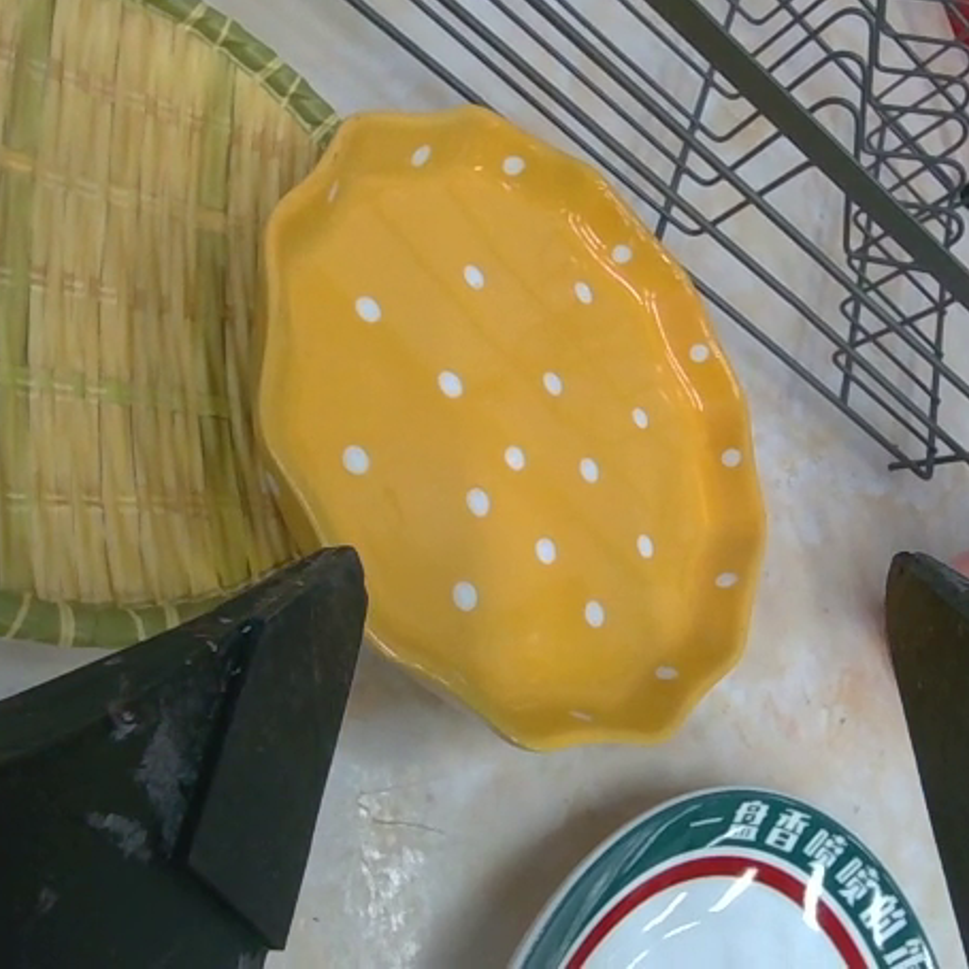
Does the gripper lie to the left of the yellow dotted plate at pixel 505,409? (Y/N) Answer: N
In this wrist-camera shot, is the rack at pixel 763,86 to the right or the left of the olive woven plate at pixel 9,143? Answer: Right
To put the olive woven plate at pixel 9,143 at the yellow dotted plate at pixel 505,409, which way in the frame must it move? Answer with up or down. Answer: Down
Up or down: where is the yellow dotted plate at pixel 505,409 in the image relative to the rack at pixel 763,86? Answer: Down
